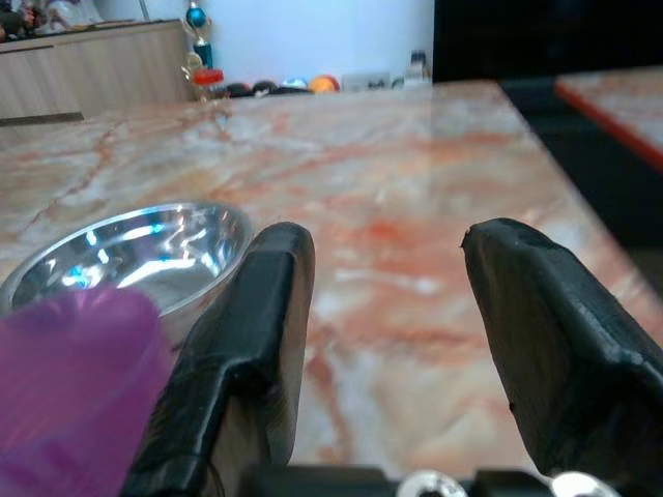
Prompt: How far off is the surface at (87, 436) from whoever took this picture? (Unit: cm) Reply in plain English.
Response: The camera is 11.6 centimeters from the surface at (87, 436).

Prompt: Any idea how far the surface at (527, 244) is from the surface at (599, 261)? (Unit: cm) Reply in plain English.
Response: That's roughly 26.9 centimeters.

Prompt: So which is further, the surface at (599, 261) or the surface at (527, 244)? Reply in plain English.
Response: The surface at (599, 261), it's more distant.

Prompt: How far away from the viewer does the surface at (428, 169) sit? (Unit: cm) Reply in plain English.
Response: Around 48.8 centimeters.

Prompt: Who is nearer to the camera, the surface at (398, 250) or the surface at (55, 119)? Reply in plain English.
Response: It looks like the surface at (398, 250) is nearer.

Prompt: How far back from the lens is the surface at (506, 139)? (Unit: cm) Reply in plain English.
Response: 55.7 centimeters or so.

